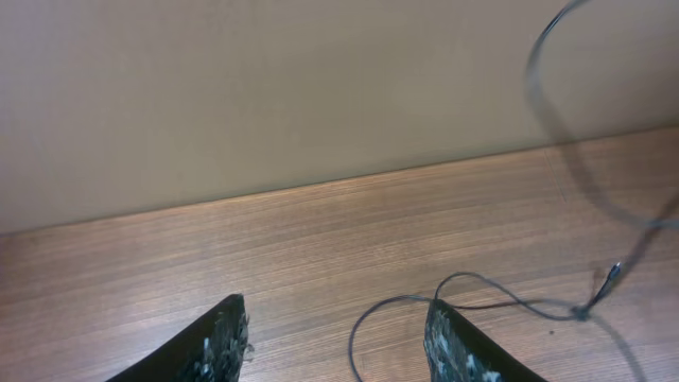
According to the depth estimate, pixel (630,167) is 23.2 inches from the camera.
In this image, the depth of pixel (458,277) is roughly 19.2 inches.
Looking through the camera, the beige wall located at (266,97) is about 18.3 inches away.
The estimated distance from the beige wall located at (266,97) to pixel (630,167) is 24.5 inches.
